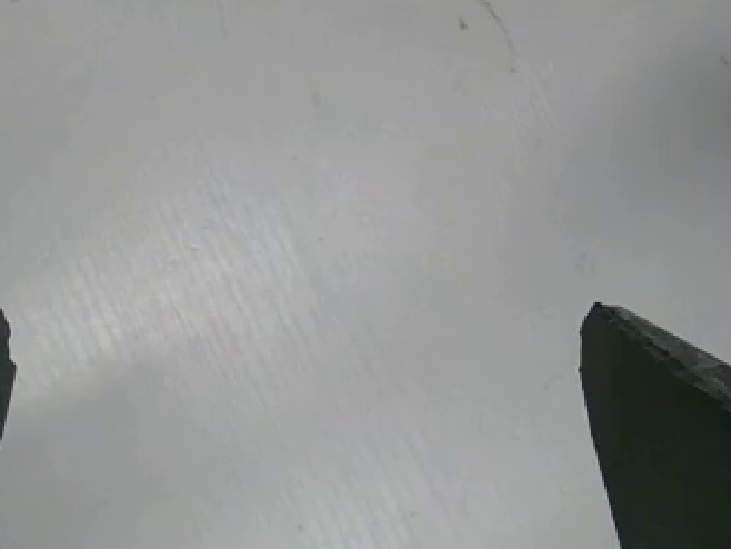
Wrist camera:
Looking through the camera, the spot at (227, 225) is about 0.368 m away.
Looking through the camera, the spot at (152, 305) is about 0.355 m away.
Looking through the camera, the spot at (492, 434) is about 0.404 m away.
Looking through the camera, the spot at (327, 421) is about 0.377 m away.
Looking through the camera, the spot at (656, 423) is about 0.119 m away.
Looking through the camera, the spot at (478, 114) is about 0.415 m away.
